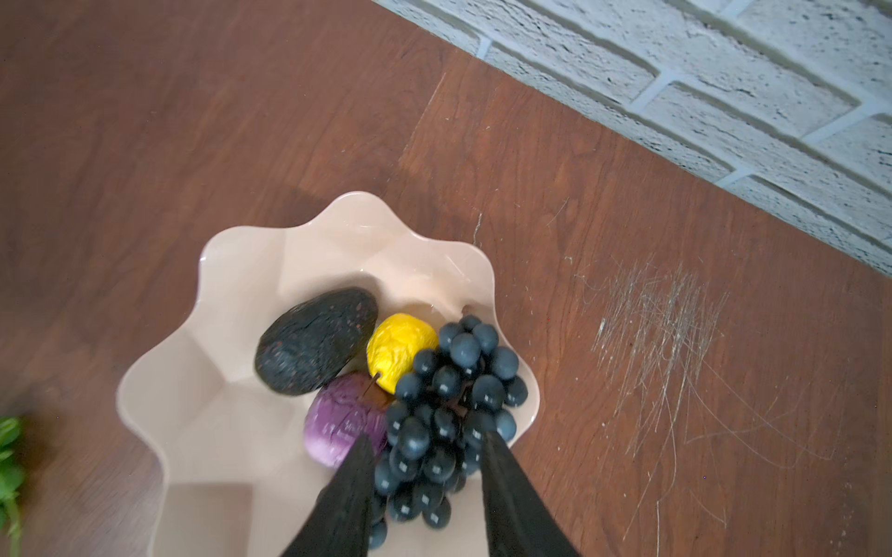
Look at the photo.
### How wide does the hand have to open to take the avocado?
Roughly 2.0 in.

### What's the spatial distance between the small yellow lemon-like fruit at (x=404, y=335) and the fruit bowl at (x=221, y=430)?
5.6 in or so.

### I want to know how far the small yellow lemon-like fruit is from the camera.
Somewhere near 8.7 in.

